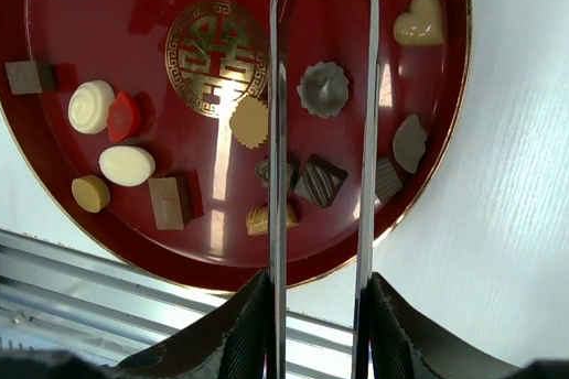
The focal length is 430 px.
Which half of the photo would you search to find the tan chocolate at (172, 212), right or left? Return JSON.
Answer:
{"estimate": "left"}
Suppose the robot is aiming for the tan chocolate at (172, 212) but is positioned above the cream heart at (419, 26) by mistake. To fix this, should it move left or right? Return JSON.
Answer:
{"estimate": "left"}
